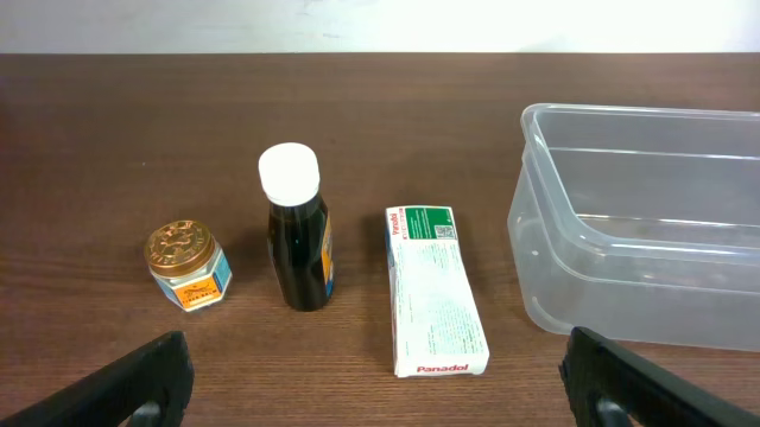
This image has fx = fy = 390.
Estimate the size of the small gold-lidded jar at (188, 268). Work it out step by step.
Physical size: about 5.8 cm
Opposite edges: (170, 223), (204, 305)
Apparent size = sqrt((204 - 170)^2 + (305 - 223)^2) = 89 px
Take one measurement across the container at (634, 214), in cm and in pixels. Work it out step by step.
Physical size: about 15.7 cm
Opposite edges: (631, 339), (640, 108)
Apparent size = sqrt((640 - 631)^2 + (339 - 108)^2) = 231 px
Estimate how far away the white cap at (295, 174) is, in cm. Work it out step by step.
Physical size: about 2.9 cm
Opposite edges: (260, 174), (318, 174)
Apparent size = 318 - 260 = 58 px
Depth = focal length * physical size / apparent size = 390 * 2.9 / 58 = 19.5 cm
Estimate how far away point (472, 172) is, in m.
0.373
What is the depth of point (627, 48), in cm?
58.1
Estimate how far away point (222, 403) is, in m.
0.218
